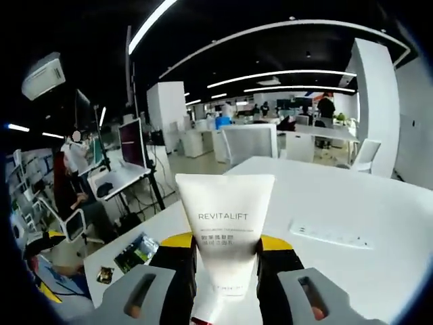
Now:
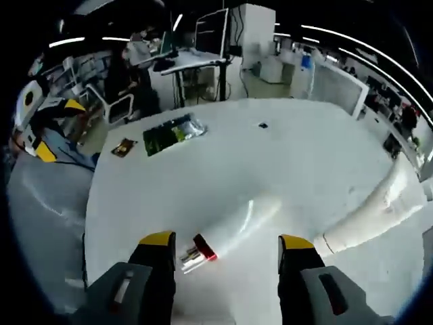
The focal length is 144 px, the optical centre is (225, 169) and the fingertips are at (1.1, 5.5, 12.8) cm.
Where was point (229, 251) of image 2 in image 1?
[217, 318]
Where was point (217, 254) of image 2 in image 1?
[209, 322]
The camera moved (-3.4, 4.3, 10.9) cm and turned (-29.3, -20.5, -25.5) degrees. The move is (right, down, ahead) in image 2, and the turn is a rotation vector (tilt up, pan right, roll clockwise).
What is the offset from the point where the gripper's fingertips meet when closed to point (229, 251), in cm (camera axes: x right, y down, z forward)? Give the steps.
In image 1: (217, 318)
Lens distortion: too large to triangulate
Estimated depth ≈ 17.5 cm
Right of the camera ≈ 0.6 cm
Down from the camera ≈ 11.2 cm
Offset = (right, down, depth) − fingertips = (0.6, 11.2, 17.5) − (1.1, 5.5, 12.8) = (-0.5, 5.7, 4.7) cm
Between the fingers? no
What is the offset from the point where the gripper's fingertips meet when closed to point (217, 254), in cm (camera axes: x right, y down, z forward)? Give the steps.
In image 1: (209, 322)
Lens distortion: too large to triangulate
Estimated depth ≈ 14.4 cm
Right of the camera ≈ -0.9 cm
Down from the camera ≈ 9.7 cm
Offset = (right, down, depth) − fingertips = (-0.9, 9.7, 14.4) − (1.1, 5.5, 12.8) = (-2.0, 4.2, 1.6) cm
Between the fingers? no
